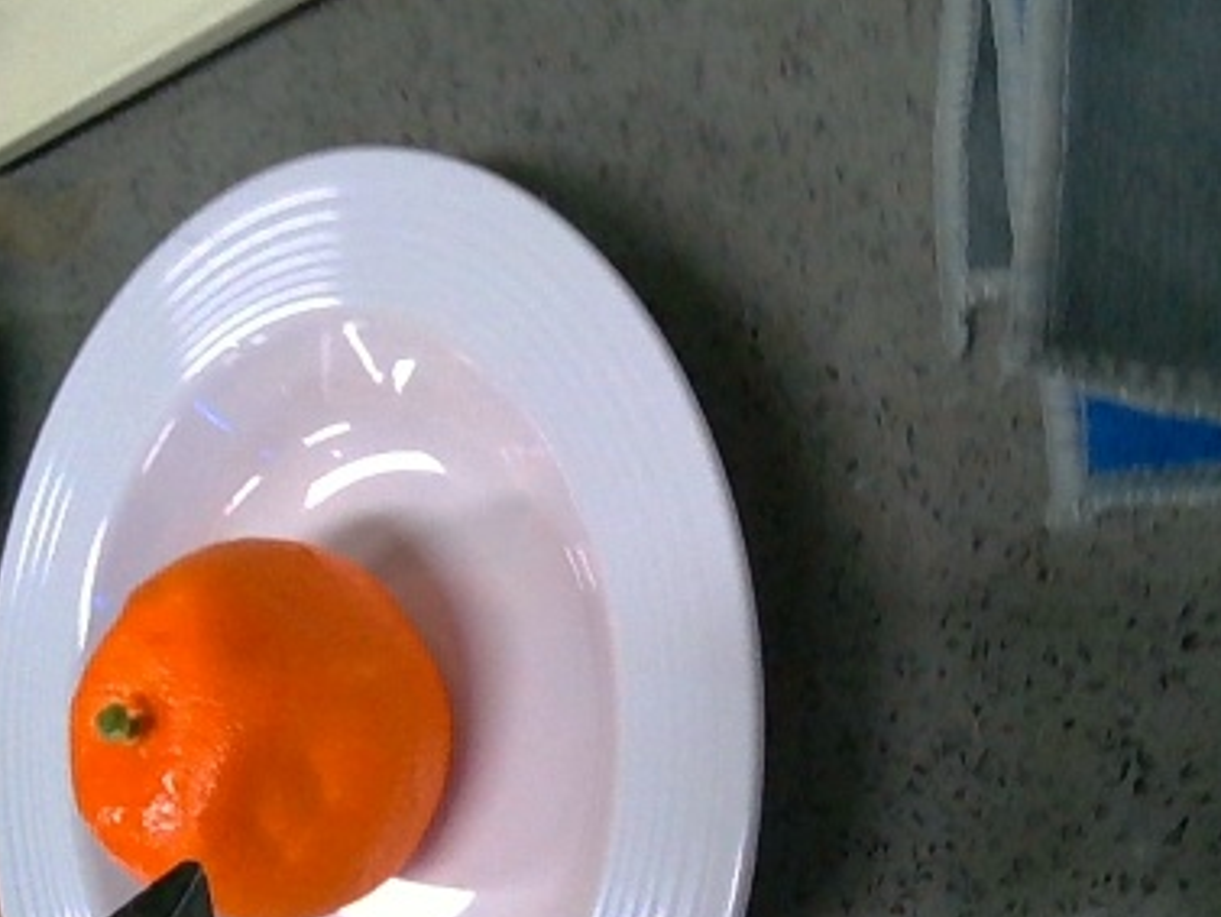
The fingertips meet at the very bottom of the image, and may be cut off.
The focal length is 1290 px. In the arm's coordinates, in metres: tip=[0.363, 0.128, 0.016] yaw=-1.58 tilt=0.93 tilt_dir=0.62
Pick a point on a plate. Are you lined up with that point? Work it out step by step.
Plate: pixel (383, 364)
Spot straight below the gripper: (1127, 878)
Gap right in the image: about -0.133 m
Gap up in the image: about 0.098 m
Image right, in the arm's axes = (cos(yaw), sin(yaw)) = (cos(-1.58), sin(-1.58)) = (-0.009, -1.000)
Image up, in the arm's axes = (-sin(yaw), cos(yaw)) = (1.000, -0.009)
Move = gap right * image right + gap up * image up = -0.133 * (-0.009, -1.000) + 0.098 * (1.000, -0.009) = (0.099, 0.132) m
Goal = tip + move = (0.363, 0.128) + (0.099, 0.132) = (0.462, 0.260) m
Distance to move = sqrt(0.099^2 + 0.132^2) = 0.165 m
Lined up (within 0.02 m)? 0.165 >= 0.02, so no
